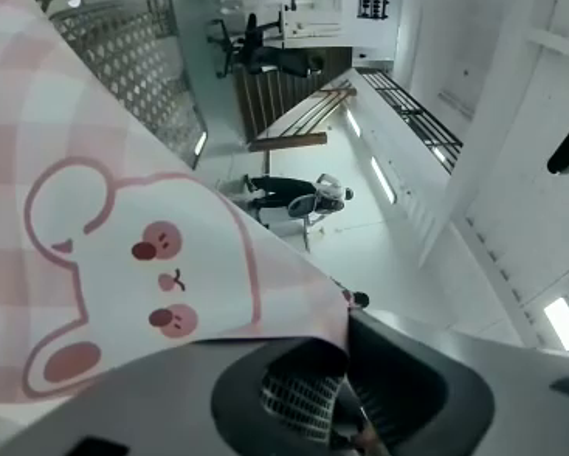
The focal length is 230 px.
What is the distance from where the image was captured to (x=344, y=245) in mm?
3592

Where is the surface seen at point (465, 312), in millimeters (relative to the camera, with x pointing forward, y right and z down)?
(2222, 2082, 1093)

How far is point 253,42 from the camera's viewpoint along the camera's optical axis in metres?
1.945

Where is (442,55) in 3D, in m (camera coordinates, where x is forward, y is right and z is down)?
(4.262, 4.029, -4.605)

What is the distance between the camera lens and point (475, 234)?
1.948 metres

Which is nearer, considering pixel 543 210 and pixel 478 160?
pixel 543 210

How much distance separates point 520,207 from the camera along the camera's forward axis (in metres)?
1.297

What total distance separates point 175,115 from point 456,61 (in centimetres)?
681.3

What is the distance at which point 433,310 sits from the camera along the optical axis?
9.117 ft

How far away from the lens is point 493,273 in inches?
67.10

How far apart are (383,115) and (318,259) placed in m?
2.880

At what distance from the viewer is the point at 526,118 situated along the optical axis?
1.004 meters

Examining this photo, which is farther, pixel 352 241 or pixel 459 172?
pixel 352 241

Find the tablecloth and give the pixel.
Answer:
(30,205)

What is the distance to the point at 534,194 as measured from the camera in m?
1.136

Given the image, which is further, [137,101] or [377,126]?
[377,126]

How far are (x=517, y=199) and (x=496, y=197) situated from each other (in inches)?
8.31

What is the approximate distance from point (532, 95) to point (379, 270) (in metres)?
2.884
